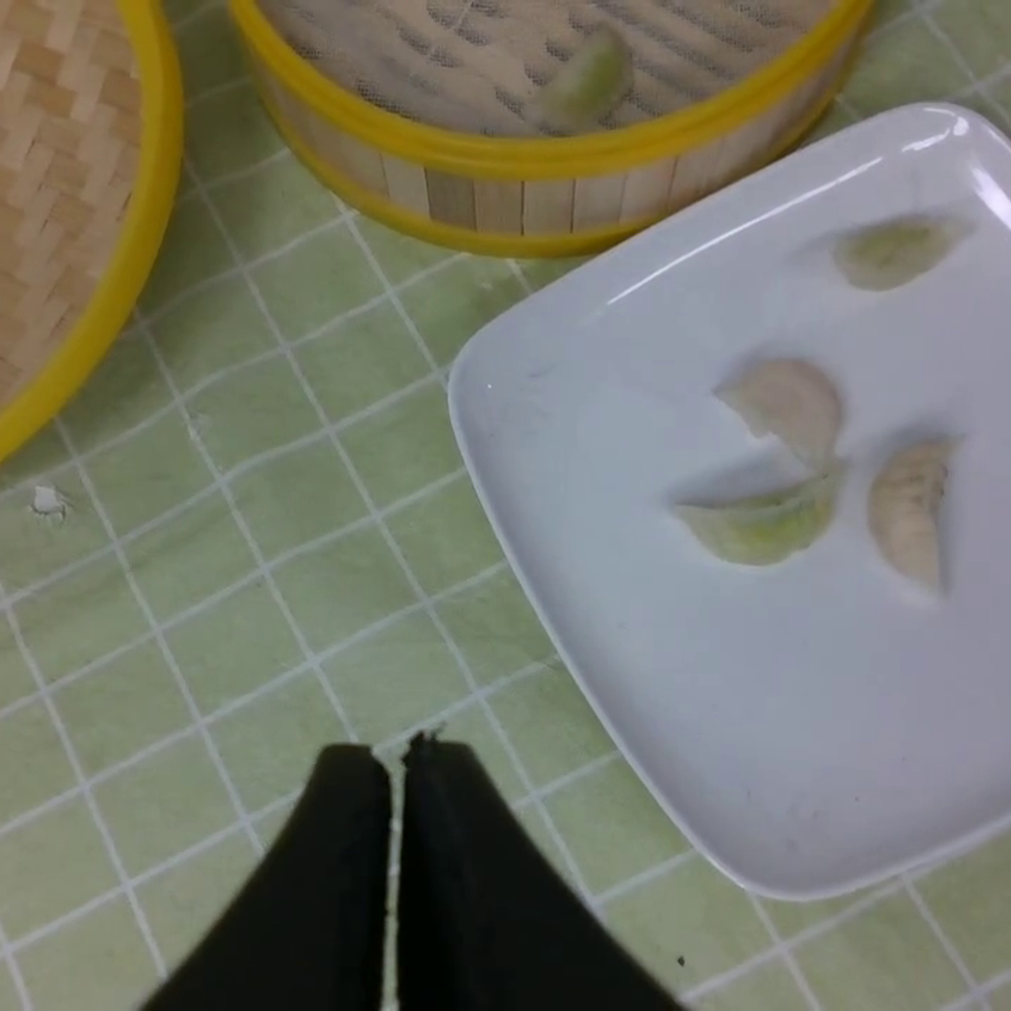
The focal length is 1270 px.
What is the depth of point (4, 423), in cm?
42.8
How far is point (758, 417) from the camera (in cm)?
46.4
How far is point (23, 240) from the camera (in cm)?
48.5
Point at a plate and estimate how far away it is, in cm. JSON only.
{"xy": [850, 718], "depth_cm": 43.4}
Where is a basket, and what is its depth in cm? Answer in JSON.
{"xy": [400, 79], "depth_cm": 49.6}
